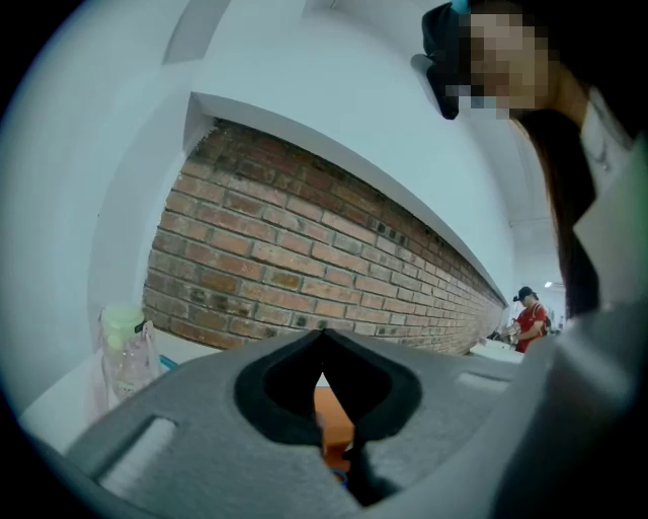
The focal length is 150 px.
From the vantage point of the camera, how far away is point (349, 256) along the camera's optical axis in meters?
0.545

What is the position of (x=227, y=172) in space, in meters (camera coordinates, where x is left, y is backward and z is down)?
(0.293, -0.383, -0.257)

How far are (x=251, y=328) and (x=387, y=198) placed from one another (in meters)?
0.716

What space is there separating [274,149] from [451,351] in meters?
1.791

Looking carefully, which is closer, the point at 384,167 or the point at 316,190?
the point at 384,167

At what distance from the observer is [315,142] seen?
377 mm

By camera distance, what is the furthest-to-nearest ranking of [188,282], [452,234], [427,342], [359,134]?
1. [427,342]
2. [452,234]
3. [359,134]
4. [188,282]

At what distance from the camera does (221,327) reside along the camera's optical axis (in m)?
0.383

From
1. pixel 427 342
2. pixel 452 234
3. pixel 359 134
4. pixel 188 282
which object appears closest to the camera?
pixel 188 282

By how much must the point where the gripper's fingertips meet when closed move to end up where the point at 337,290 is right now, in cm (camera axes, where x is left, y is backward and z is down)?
(-4.0, -41.8, 6.3)

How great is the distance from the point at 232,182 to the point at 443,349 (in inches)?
62.98

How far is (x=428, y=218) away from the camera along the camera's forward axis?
584mm

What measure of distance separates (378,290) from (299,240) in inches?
14.79

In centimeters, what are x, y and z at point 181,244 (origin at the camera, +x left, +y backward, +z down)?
(40.4, -34.1, -3.6)

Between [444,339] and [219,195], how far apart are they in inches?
60.21

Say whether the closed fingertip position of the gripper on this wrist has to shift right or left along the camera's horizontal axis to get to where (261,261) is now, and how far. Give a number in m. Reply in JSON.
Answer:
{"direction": "left", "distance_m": 0.192}

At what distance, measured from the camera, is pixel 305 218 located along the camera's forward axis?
482 mm

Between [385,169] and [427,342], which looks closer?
[385,169]

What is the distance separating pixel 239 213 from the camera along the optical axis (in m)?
0.404

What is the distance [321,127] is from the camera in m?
0.336

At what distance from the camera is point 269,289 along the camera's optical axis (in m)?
0.441

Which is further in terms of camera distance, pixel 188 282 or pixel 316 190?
pixel 316 190

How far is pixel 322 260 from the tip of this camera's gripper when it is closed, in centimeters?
39.7

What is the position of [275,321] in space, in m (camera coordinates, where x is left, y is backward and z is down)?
(0.151, -0.447, 0.203)

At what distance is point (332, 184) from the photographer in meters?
0.514

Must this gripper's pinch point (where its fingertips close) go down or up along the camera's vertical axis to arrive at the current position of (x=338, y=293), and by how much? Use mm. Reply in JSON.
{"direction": "down", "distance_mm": 74}

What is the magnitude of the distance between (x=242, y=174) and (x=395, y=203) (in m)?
0.615
